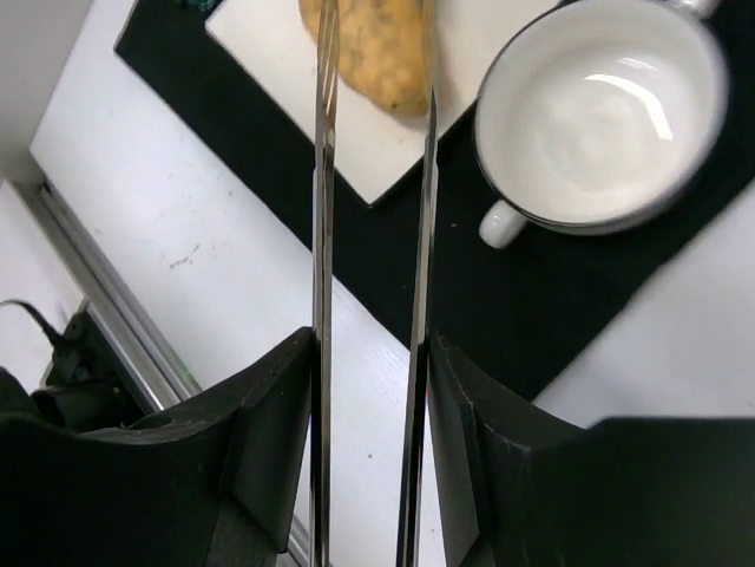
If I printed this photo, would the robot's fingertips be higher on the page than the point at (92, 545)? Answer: yes
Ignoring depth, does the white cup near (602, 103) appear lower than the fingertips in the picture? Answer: no
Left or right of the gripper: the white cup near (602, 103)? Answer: right
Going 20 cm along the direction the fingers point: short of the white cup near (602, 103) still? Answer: no
